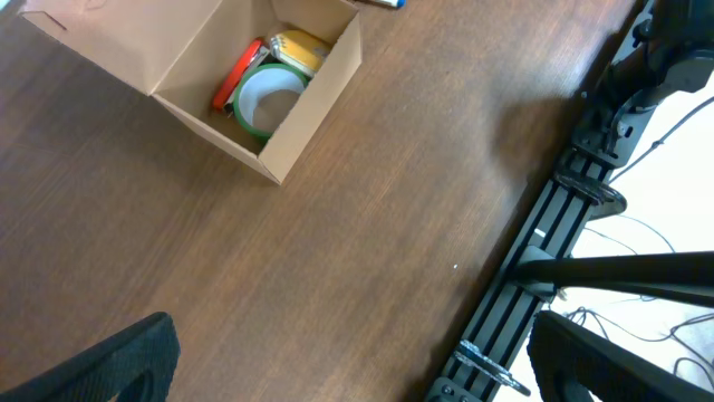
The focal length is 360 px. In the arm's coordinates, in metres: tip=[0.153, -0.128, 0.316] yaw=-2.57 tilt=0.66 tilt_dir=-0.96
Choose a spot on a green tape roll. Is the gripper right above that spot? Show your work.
Green tape roll: at (271, 78)
Where the gripper would land: (364, 288)
Gap right in the image ~ -0.111 m
Gap up in the image ~ 0.241 m
Image right, in the arm's axes = (cos(yaw), sin(yaw)) = (cos(-2.57), sin(-2.57)) = (-0.841, -0.541)
Image up, in the arm's axes = (-sin(yaw), cos(yaw)) = (0.541, -0.841)
Move = gap right * image right + gap up * image up = -0.111 * (-0.841, -0.541) + 0.241 * (0.541, -0.841) = (0.224, -0.143) m
Target = tip + move = (0.153, -0.128) + (0.224, -0.143) = (0.377, -0.271) m
Distance to move = sqrt(0.224**2 + (-0.143)**2) = 0.266 m
Lined up (within 0.02 m)? 0.266 >= 0.02, so no
